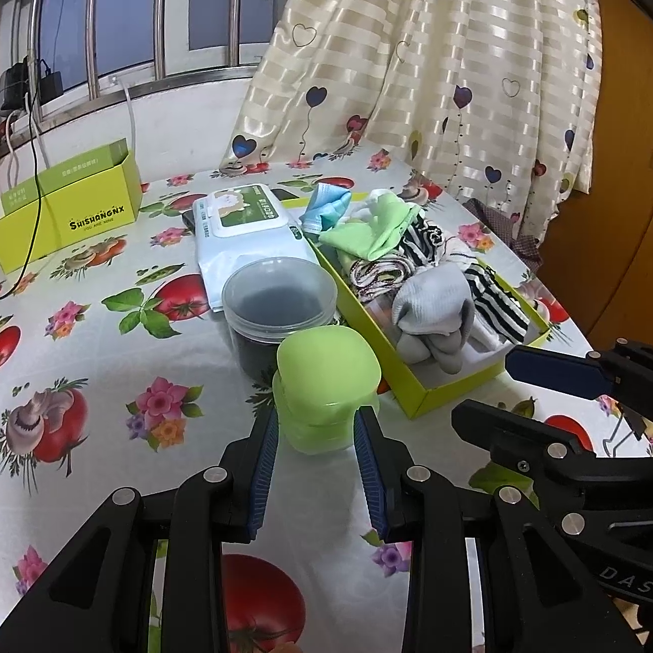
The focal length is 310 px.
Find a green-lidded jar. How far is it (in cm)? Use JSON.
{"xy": [325, 387], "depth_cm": 13.7}
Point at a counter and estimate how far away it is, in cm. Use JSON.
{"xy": [79, 362], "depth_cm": 21.0}
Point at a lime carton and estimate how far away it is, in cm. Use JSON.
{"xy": [63, 211], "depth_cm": 31.7}
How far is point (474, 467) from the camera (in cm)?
16.7
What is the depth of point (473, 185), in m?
0.69
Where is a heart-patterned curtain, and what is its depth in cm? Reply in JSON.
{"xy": [441, 90], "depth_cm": 43.7}
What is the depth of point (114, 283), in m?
0.28
